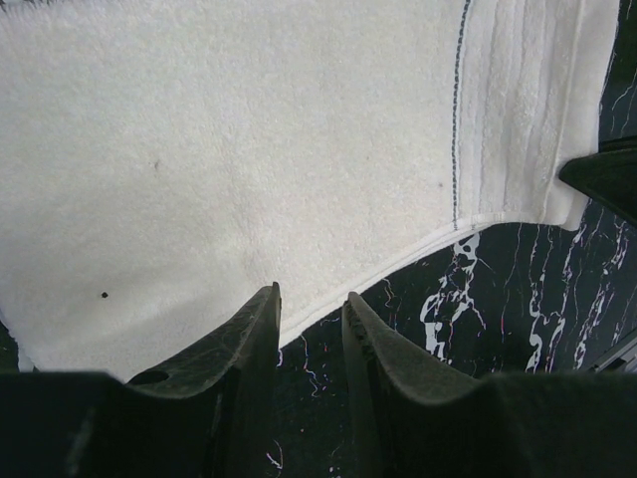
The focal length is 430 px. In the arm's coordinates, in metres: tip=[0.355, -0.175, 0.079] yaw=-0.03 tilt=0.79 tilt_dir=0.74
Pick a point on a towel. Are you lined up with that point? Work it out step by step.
Towel: pixel (186, 151)
Spot straight below the gripper: (243, 253)
Offset right in the picture: about -0.021 m
Offset up in the picture: about 0.045 m
Picture right, in the arm's axes = (cos(yaw), sin(yaw)) = (cos(-0.03), sin(-0.03)) = (1.000, -0.030)
Picture up, in the arm's axes = (-sin(yaw), cos(yaw)) = (0.030, 1.000)
Move = offset right * picture right + offset up * picture up = -0.021 * (1.000, -0.030) + 0.045 * (0.030, 1.000) = (-0.020, 0.046) m
Goal = tip + move = (0.355, -0.175) + (-0.020, 0.046) = (0.335, -0.129) m
Distance to move = sqrt((-0.020)^2 + 0.046^2) = 0.050 m
Lined up (within 0.02 m)? 0.050 >= 0.02, so no
